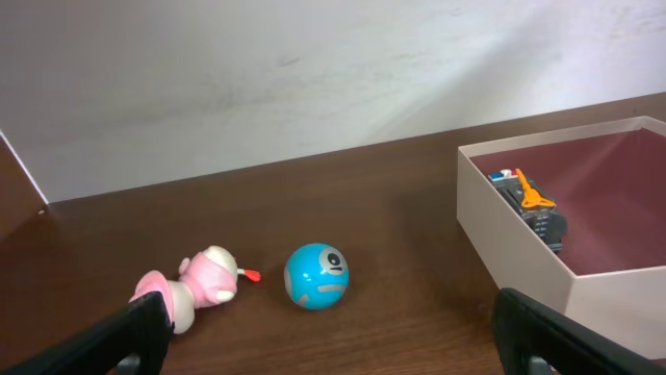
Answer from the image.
One person says the blue ball @ (x=315, y=269) is left of the pink toy @ (x=204, y=290) in the camera view; another says right. Which word did the mistaken person use: right or left?
Left

Which of right or left would make the claim 'the pink toy @ (x=204, y=290) isn't on the gripper's ___' a lie, judging by the camera view?
Left

